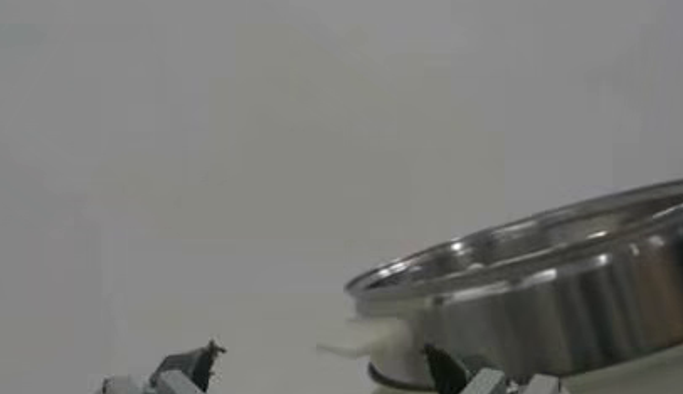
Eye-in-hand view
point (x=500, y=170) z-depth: 83.5 centimeters.
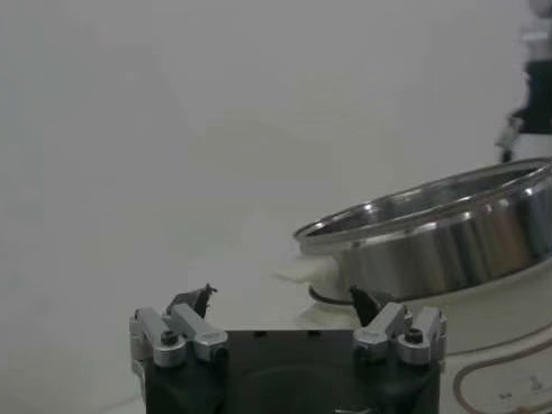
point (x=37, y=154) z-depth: 63.3 centimeters.
